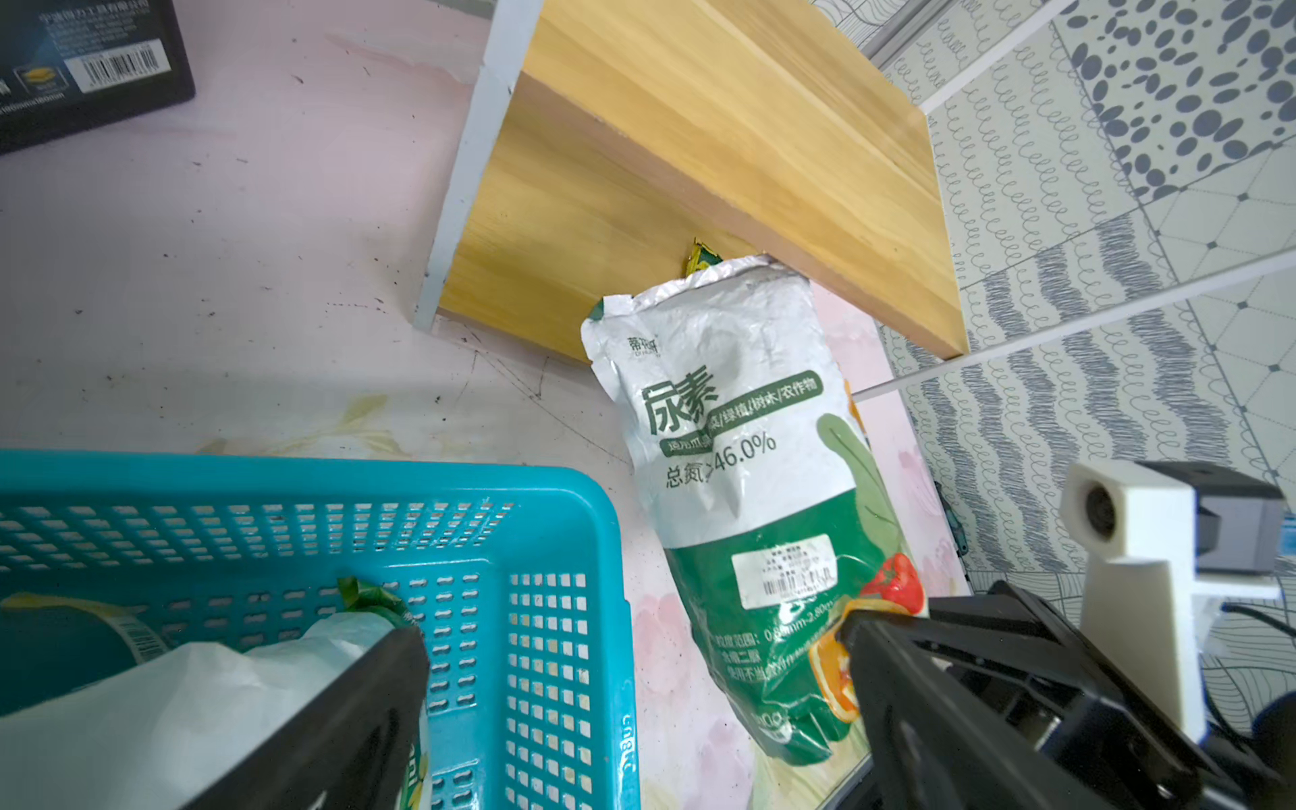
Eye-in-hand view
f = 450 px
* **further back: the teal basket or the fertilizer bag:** teal basket
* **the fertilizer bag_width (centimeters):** 9.4
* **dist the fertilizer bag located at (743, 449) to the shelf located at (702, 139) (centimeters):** 12.4
